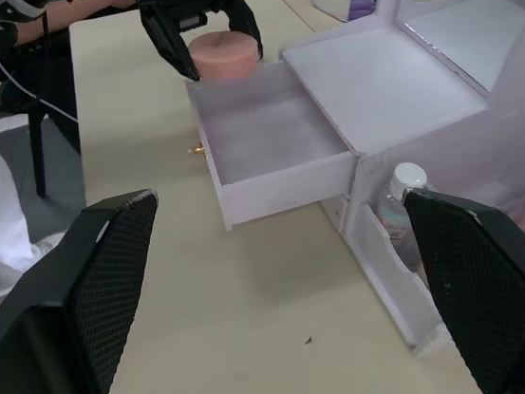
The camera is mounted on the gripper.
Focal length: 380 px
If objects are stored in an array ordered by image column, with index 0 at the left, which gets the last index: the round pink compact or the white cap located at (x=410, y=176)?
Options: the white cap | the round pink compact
the white cap

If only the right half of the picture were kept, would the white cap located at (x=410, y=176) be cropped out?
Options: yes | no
no

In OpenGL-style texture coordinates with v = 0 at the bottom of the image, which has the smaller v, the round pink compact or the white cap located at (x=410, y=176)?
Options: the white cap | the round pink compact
the white cap

